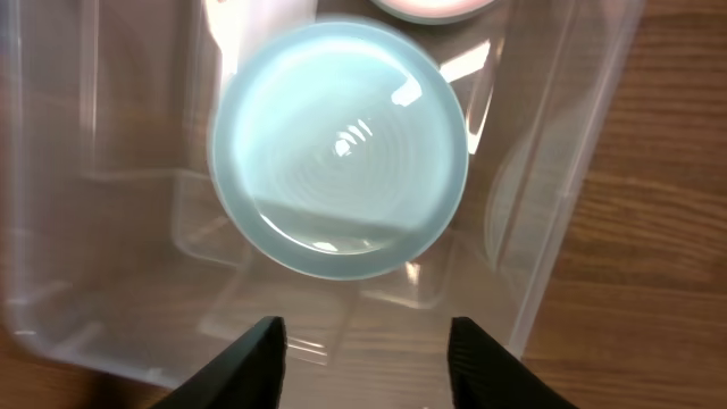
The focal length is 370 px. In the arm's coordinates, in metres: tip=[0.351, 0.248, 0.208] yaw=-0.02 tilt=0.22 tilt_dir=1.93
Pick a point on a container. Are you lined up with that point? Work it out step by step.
Container: pixel (142, 284)
Spot straight below the gripper: (382, 189)
Gap right in the image ≈ -0.233 m
Gap up in the image ≈ -0.104 m
Image right, in the arm's axes = (cos(yaw), sin(yaw)) = (cos(-0.02), sin(-0.02)) = (1.000, -0.020)
Image up, in the arm's axes = (-sin(yaw), cos(yaw)) = (0.020, 1.000)
Move = gap right * image right + gap up * image up = -0.233 * (1.000, -0.020) + (-0.104) * (0.020, 1.000) = (-0.235, -0.099) m
Goal = tip + move = (0.351, 0.248) + (-0.235, -0.099) = (0.116, 0.149) m
Length of the move = sqrt((-0.235)^2 + (-0.099)^2) = 0.255 m
Lined up (within 0.02 m)? 0.255 >= 0.02, so no
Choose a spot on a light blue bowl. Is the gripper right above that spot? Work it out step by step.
Light blue bowl: pixel (339, 140)
Spot straight below the gripper: (382, 189)
Gap right in the image ≈ -0.035 m
Gap up in the image ≈ 0.038 m
Image right, in the arm's axes = (cos(yaw), sin(yaw)) = (cos(-0.02), sin(-0.02)) = (1.000, -0.020)
Image up, in the arm's axes = (-sin(yaw), cos(yaw)) = (0.020, 1.000)
Move = gap right * image right + gap up * image up = -0.035 * (1.000, -0.020) + 0.038 * (0.020, 1.000) = (-0.034, 0.039) m
Goal = tip + move = (0.351, 0.248) + (-0.034, 0.039) = (0.317, 0.287) m
Length of the move = sqrt((-0.034)^2 + 0.039^2) = 0.052 m
Lined up (within 0.02 m)? 0.052 >= 0.02, so no
